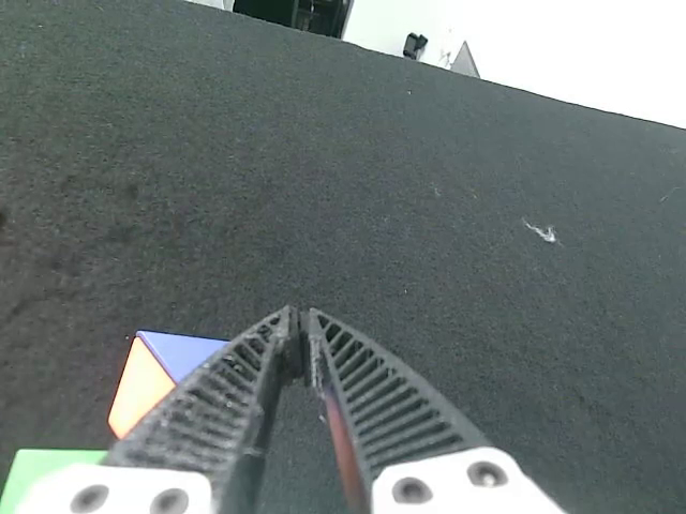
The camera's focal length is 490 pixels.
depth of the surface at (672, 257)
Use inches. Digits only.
11.7
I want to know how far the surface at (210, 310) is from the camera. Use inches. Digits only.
8.2
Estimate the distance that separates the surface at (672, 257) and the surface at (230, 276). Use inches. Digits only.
10.4
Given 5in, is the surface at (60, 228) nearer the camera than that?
No.
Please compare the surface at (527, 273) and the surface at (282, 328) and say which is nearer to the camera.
surface at (282, 328)
